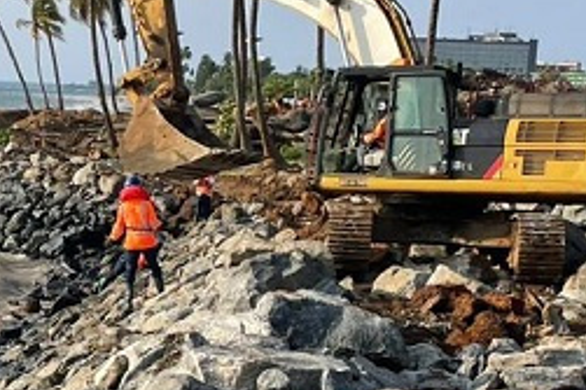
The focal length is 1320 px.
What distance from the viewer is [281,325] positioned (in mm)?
9012

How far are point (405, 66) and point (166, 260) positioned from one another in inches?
212

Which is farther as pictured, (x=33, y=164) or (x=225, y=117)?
(x=225, y=117)

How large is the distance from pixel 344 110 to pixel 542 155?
7.28ft

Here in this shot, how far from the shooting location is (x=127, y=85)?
1836 cm

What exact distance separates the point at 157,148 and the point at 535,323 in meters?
8.44

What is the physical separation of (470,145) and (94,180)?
13.4m

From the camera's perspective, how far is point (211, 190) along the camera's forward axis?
21923mm

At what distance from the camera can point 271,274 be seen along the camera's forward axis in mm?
11342

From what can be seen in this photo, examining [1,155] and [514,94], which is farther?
[1,155]

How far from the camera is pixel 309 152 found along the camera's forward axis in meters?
14.6

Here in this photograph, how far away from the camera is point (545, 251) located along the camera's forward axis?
1310cm

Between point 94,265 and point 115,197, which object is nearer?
point 94,265

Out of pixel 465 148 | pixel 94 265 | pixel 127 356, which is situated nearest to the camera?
pixel 127 356

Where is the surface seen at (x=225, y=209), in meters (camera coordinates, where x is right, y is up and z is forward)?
(-1.04, -0.22, 20.45)

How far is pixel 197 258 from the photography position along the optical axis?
1611cm

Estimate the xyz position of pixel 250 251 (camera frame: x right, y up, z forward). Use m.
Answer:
(-0.44, -0.58, 13.91)

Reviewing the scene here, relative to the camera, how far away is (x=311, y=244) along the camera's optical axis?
48.1 ft

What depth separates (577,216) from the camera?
1643cm

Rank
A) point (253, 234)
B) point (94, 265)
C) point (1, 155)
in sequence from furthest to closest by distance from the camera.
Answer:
point (1, 155)
point (94, 265)
point (253, 234)

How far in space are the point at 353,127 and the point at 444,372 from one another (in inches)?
227

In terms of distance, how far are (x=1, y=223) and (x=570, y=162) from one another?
14.1 metres

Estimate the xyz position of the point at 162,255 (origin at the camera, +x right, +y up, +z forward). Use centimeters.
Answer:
(-185, -86, 1878)
